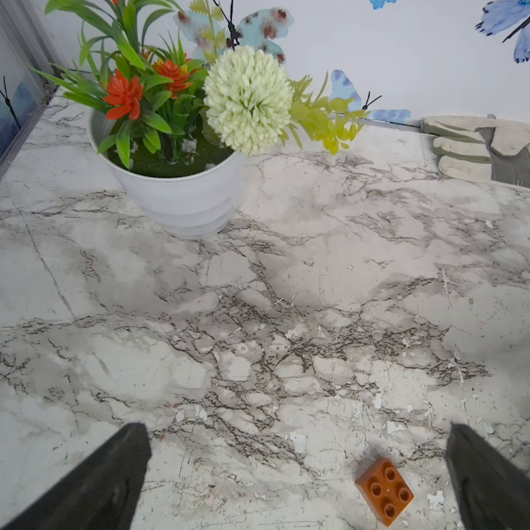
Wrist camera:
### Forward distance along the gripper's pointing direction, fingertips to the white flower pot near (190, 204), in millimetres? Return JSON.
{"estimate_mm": 189}

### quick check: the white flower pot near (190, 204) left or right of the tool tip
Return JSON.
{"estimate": "left"}

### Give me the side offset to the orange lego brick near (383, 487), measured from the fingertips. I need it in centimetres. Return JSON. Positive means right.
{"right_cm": 7.3}

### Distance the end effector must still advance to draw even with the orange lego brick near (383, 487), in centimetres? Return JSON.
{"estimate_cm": 7.9}

